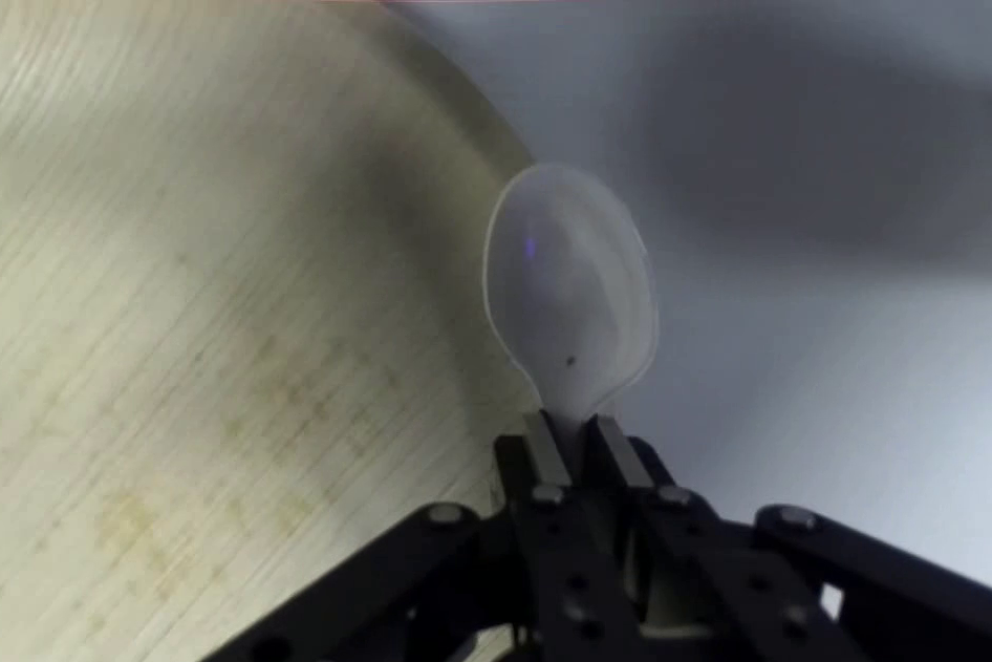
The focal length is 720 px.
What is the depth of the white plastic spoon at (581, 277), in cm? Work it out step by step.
True size ≈ 4.1 cm
Opposite edges: (496, 335), (641, 238)
Size in pixels = √((641 - 496)² + (335 - 238)²) = 174 px
Depth = focal length × true size / size in pixels = 720 × 4.1 / 174 = 17.0 cm
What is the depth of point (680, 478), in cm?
22.1
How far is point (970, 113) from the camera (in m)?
0.232
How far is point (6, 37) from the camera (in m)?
0.185
